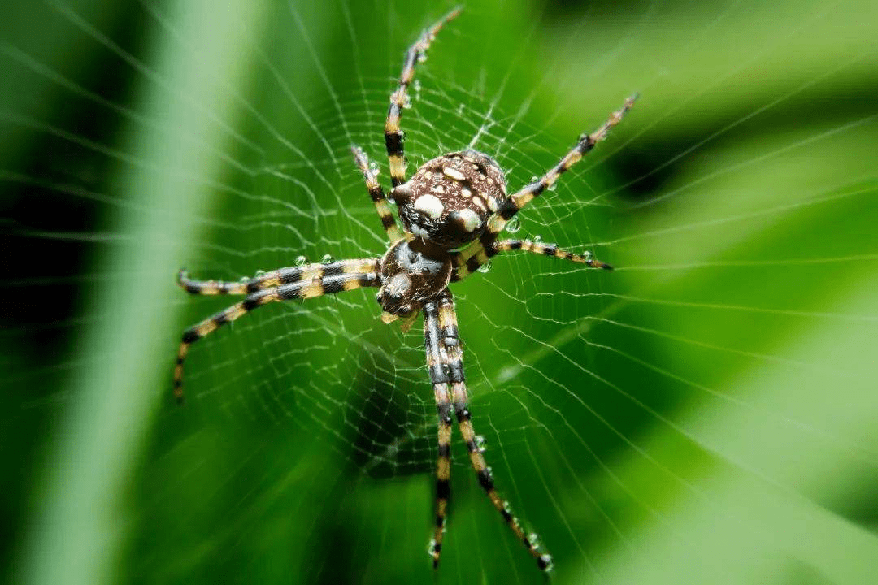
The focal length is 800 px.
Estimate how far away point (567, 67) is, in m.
0.044
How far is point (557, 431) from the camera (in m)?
0.045
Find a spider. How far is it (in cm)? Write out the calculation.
Position in the image: (419, 271)
Edges: (432, 565), (454, 12)
Size in pixels = sqrt((454 - 432)**2 + (565 - 12)**2) = 553 px
Real size ~ 4.0 cm
Distance = focal length * real size / size in pixels = 800 * 4.0 / 553 = 5.8 cm
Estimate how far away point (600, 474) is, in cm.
4.2
